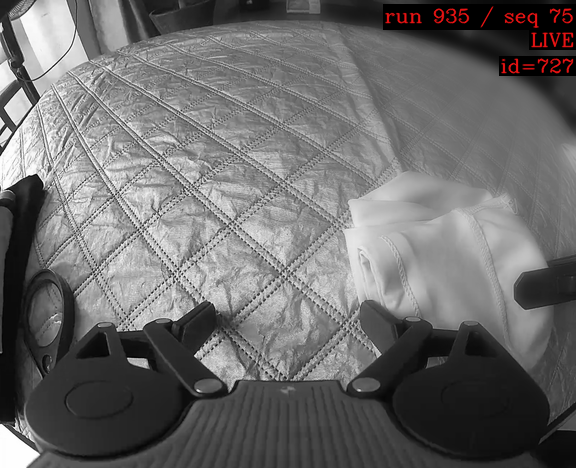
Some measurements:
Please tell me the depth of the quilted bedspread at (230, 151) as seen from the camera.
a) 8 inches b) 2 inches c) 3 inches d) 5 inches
a)
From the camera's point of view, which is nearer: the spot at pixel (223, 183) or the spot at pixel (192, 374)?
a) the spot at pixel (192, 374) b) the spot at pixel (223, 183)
a)
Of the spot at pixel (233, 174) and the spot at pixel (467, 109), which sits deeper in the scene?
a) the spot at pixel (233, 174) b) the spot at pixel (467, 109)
b)
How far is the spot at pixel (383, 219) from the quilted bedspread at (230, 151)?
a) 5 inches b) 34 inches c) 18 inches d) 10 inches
a)
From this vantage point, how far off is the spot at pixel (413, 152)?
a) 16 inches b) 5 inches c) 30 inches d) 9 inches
d)
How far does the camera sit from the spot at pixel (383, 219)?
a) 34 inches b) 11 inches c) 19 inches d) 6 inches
d)
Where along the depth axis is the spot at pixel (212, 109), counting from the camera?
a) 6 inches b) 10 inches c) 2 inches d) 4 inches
b)
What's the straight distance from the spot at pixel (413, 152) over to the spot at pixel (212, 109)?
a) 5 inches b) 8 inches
b)
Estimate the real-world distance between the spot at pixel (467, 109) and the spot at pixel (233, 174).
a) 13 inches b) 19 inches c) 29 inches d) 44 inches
a)
